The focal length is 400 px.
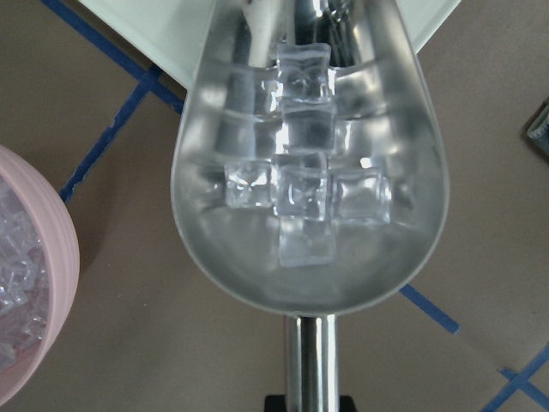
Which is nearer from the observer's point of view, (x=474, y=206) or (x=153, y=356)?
(x=474, y=206)

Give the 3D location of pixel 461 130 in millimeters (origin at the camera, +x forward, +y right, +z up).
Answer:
(308, 145, 57)

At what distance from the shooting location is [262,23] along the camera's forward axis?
159mm

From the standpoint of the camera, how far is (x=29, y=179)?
24.4 cm

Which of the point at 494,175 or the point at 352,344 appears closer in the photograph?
the point at 494,175

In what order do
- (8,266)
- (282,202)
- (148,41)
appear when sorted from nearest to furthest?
(282,202) < (8,266) < (148,41)

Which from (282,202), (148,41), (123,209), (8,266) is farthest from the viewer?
(123,209)

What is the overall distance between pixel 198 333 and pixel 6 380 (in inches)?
5.40

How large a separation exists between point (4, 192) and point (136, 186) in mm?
94

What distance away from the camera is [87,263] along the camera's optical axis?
332 millimetres

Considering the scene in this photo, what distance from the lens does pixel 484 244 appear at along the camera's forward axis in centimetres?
32.1

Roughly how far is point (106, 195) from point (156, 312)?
0.348 feet

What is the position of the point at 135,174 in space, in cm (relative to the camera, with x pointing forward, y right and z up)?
(31.9, -11.3, 2.4)

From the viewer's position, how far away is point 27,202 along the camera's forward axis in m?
0.226

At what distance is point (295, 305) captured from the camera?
4.63 inches

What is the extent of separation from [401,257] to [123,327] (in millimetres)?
281

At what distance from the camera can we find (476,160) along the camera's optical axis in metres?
0.312

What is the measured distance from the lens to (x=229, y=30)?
0.162 metres

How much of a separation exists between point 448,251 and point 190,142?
10.00 inches

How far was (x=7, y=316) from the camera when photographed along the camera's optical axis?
0.287 metres

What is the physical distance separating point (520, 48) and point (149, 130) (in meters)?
0.290

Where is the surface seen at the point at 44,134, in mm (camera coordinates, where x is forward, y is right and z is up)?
(316, -185, 56)

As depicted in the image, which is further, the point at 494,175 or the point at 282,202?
the point at 494,175
